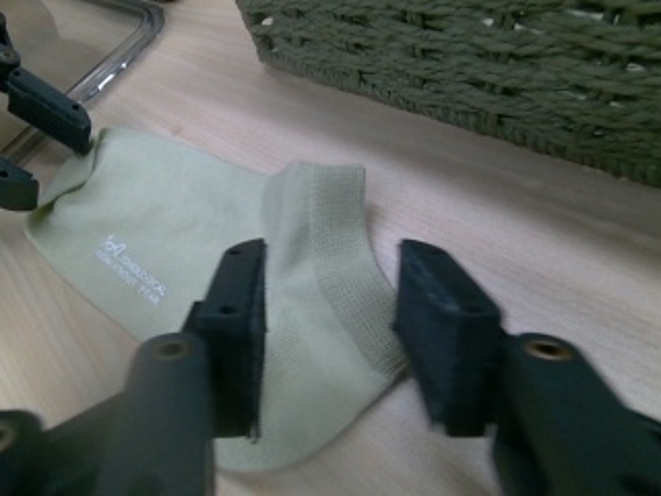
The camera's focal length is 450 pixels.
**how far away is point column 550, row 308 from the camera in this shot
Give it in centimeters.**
12.3 centimeters

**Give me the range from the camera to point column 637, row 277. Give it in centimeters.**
12.2 centimeters

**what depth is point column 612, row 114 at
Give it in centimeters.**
12.3 centimeters

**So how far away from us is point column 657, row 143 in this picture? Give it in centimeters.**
12.2 centimeters

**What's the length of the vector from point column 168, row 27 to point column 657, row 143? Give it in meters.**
0.246 meters

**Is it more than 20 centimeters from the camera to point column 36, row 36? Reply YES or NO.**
YES

